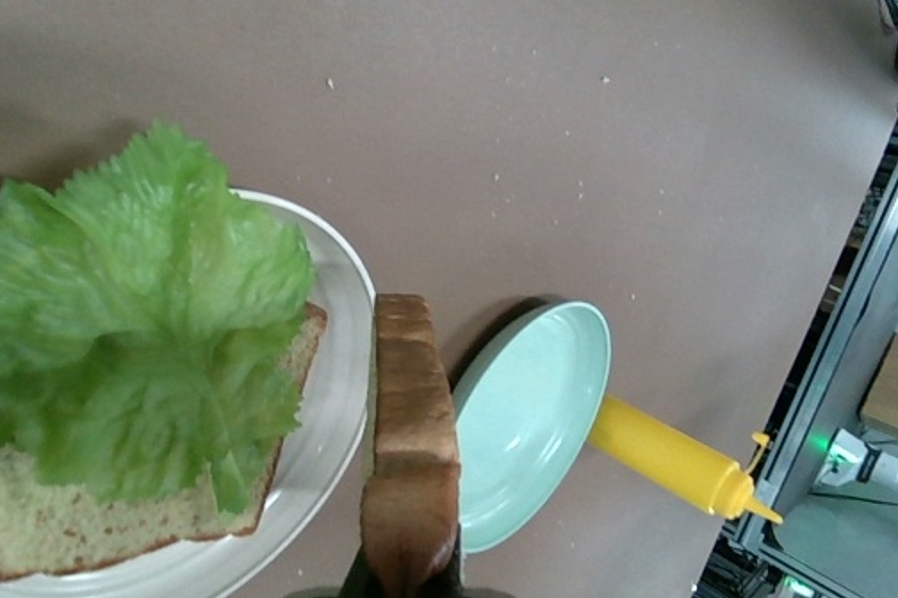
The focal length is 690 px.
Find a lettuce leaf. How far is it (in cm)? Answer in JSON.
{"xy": [118, 328], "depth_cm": 22.7}
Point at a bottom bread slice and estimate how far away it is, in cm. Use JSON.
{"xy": [22, 515], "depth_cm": 24.0}
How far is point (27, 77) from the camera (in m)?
0.211
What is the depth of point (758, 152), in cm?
72.8
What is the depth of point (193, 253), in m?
0.228
